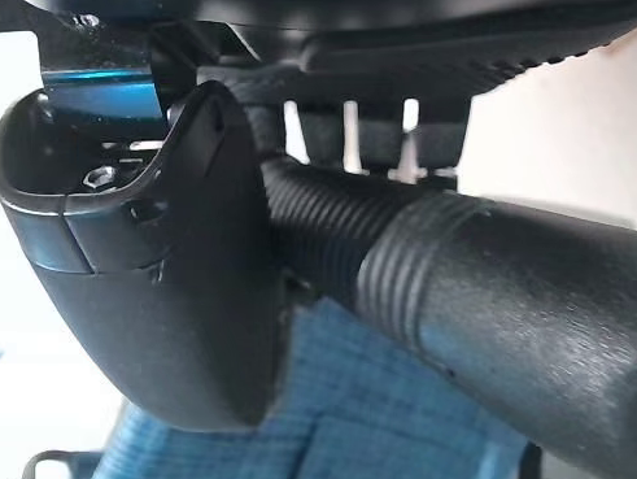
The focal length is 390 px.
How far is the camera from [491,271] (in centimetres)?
6.7

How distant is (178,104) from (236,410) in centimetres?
6.4

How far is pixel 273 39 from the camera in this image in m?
0.062

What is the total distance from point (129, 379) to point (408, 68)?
0.082 m

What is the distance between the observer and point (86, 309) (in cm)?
6.8

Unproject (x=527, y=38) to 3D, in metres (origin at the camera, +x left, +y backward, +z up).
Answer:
(-0.033, -0.061, 0.032)

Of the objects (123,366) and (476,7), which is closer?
(476,7)

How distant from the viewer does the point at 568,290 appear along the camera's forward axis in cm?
5.9

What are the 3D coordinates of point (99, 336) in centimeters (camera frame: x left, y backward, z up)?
(4.0, -7.2, -1.8)

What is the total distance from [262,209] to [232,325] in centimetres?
2.5

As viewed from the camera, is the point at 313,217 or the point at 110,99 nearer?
the point at 110,99

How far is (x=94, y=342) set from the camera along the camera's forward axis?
0.073m

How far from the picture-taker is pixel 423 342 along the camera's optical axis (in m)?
0.073

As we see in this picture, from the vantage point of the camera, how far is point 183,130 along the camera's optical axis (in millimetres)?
61

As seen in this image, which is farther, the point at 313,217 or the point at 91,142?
the point at 313,217

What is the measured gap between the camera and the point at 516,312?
0.063 meters

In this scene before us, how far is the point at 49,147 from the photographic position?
0.064 metres

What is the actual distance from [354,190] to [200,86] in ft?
0.130

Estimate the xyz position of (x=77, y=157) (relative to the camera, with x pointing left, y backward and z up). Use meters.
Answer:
(0.040, -0.065, 0.013)

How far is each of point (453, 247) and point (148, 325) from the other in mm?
57

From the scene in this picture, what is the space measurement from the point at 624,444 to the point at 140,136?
8.4 cm
